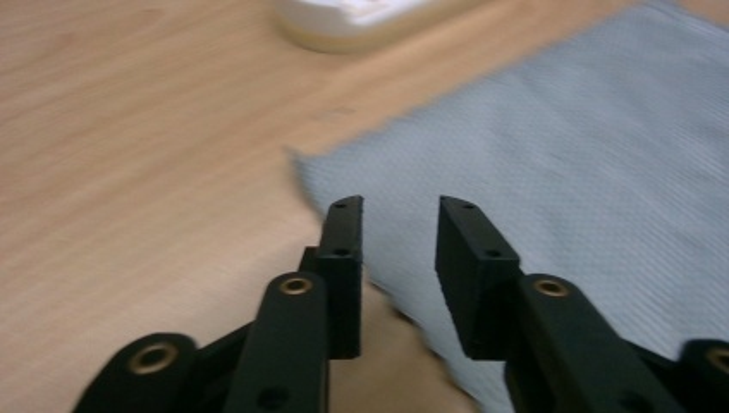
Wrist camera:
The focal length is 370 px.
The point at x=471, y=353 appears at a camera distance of 7.8 cm.
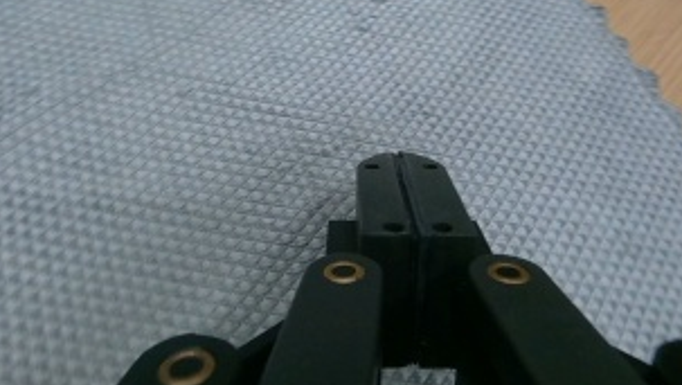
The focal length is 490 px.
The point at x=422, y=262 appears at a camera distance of 8.0 cm.
